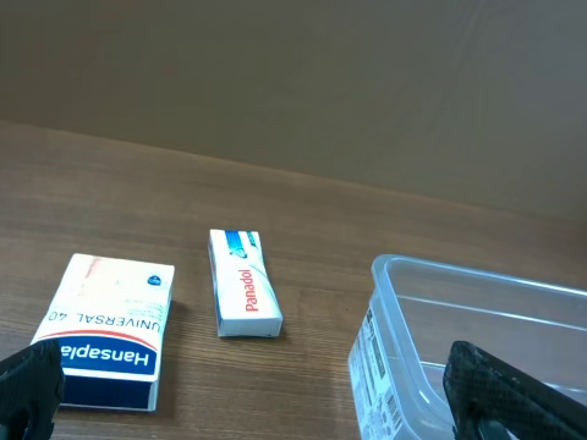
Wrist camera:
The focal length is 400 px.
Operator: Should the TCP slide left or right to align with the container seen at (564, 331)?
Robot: right
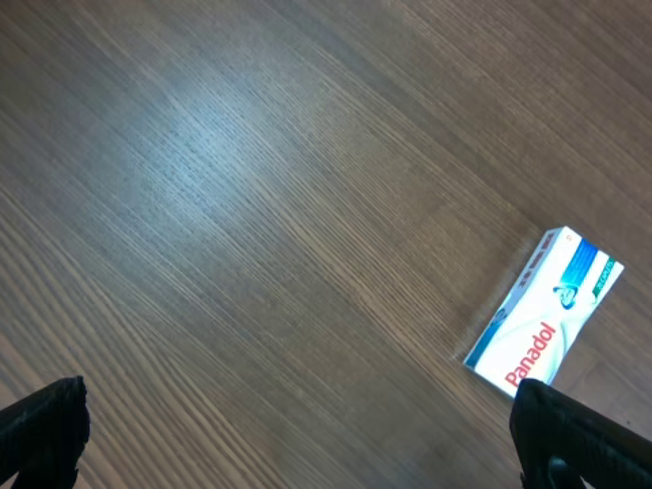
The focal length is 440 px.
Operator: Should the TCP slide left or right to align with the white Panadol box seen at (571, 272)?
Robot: right
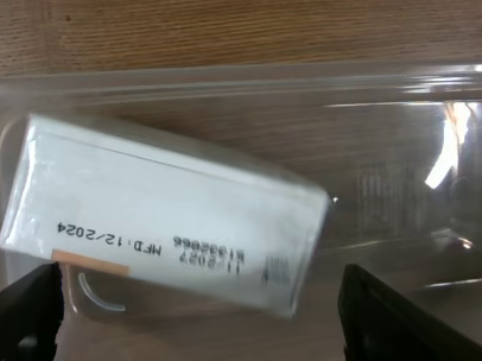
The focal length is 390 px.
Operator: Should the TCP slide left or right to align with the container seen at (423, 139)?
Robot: right
